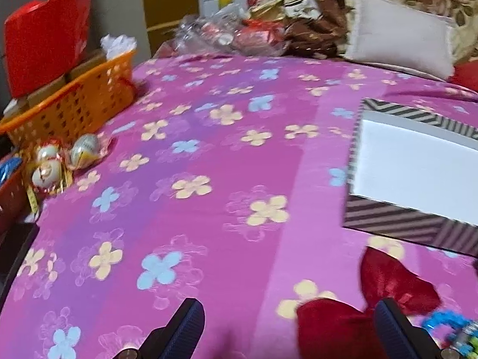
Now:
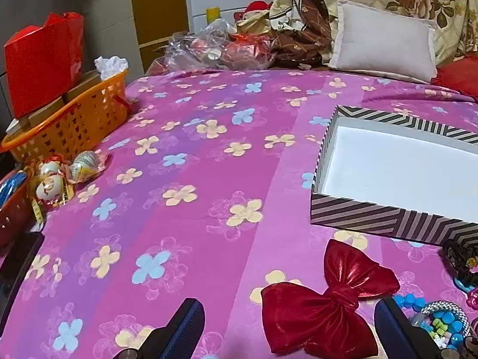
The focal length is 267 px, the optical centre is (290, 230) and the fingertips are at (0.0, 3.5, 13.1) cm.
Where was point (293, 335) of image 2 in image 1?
[333, 358]
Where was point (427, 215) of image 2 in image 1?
[468, 225]
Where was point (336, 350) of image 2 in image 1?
out of view
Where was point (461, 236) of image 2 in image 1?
out of view
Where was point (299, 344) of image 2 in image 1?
out of view
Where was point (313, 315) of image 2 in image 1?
[353, 336]
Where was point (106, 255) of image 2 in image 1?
[107, 253]
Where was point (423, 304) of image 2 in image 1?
[462, 321]
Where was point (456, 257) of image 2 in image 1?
out of view
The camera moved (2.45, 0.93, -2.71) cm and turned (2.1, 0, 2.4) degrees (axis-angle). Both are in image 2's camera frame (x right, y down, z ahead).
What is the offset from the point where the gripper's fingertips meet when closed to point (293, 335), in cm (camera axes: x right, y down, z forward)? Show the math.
Same point in image 1: (333, 358)
Lens distortion: too large to triangulate
Estimated depth: about 15.5 cm
Right of the camera: about 0.2 cm
Down from the camera: about 6.4 cm
From the fingertips = (right, down, depth) - fingertips = (0.2, 6.4, 15.5) - (0.0, 3.5, 13.1) = (0.2, 2.9, 2.4) cm
Would the fingertips close on that exact spot? no
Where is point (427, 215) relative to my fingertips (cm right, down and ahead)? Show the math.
Same point in image 1: (468, 225)
Lens distortion: too large to triangulate
Estimated depth: about 20.1 cm
Right of the camera: about 11.4 cm
Down from the camera: about -1.2 cm
From the fingertips = (right, down, depth) - fingertips = (11.4, -1.2, 20.1) - (0.0, 3.5, 13.1) = (11.4, -4.7, 7.0) cm
Would the fingertips close on that exact spot? no
